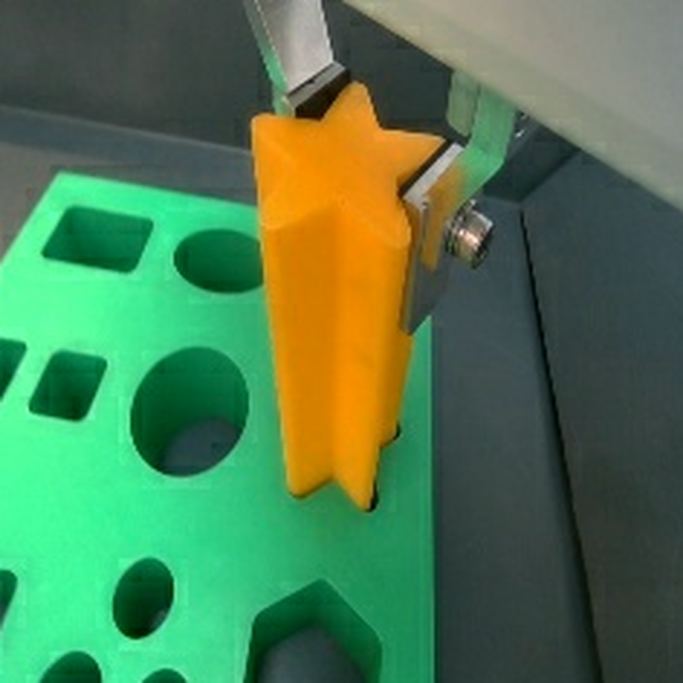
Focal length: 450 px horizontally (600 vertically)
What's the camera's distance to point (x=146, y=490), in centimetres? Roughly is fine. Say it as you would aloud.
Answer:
nineteen centimetres
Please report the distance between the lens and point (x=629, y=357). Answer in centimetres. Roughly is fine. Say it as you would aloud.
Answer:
twenty-seven centimetres
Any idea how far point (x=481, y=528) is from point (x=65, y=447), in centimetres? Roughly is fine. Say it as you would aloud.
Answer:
twenty-one centimetres
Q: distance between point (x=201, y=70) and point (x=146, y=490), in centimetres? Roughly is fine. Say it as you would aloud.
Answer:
twenty-eight centimetres
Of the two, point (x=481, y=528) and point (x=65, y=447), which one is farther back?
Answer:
point (x=481, y=528)
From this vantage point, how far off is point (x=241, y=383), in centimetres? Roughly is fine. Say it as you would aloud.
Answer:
twenty-three centimetres
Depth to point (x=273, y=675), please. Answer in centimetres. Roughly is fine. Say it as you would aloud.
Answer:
nineteen centimetres
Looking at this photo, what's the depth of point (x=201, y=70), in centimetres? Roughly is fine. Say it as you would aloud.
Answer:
thirty-seven centimetres
